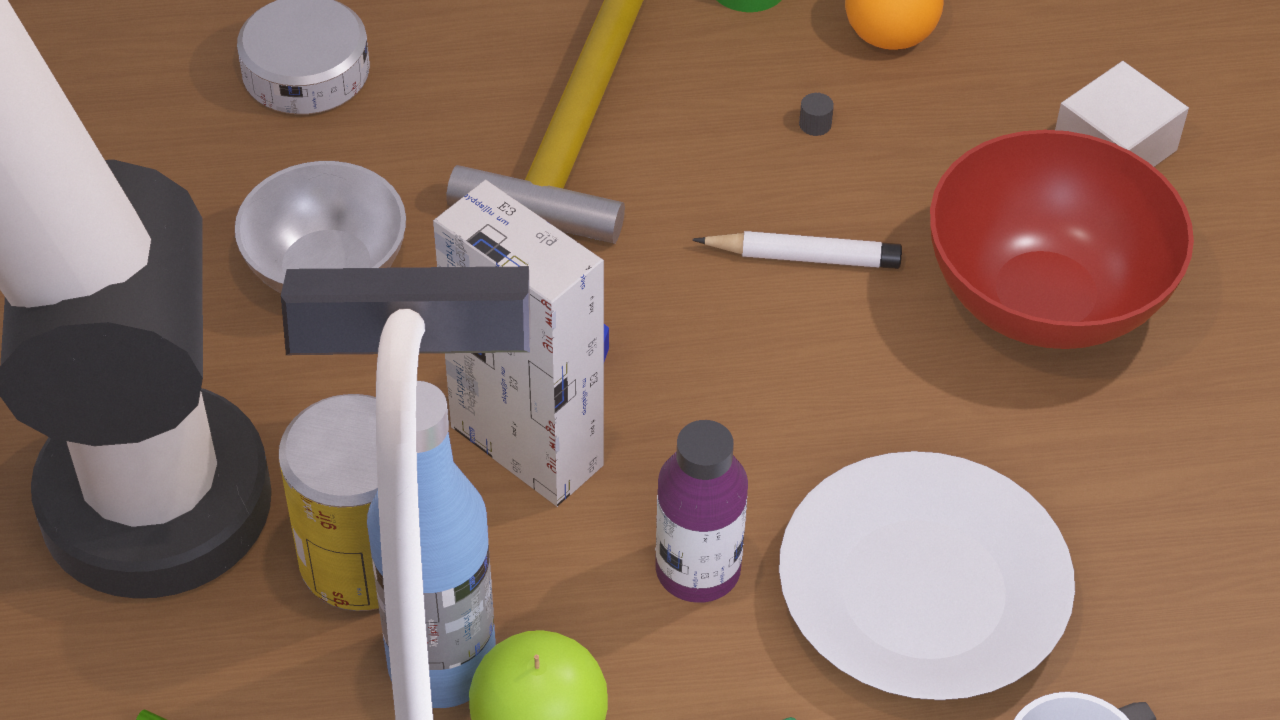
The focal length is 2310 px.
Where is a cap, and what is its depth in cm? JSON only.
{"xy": [816, 114], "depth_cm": 150.9}
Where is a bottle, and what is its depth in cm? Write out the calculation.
Location: (701, 514)
Opposite edges: (657, 508), (745, 514)
Span in the image = sqrt((745 - 657)**2 + (514 - 508)**2) = 88 px
Actual span ~ 4.7 cm
Depth = focal length * actual span / span in the image = 2310 * 4.7 / 88 = 123.4 cm
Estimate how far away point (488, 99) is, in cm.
154.1
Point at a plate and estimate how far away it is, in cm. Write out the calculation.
Location: (927, 575)
Opposite edges: (780, 576), (1073, 576)
Span in the image = 1073 - 780 = 293 px
Actual span ~ 16.3 cm
Depth = focal length * actual span / span in the image = 2310 * 16.3 / 293 = 128.5 cm
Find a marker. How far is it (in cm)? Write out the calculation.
Location: (809, 249)
Opposite edges: (692, 239), (901, 256)
Span in the image = sqrt((901 - 692)**2 + (256 - 239)**2) = 210 px
Actual span ~ 13.1 cm
Depth = focal length * actual span / span in the image = 2310 * 13.1 / 210 = 144.1 cm
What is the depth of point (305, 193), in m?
1.454
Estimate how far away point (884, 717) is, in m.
1.253
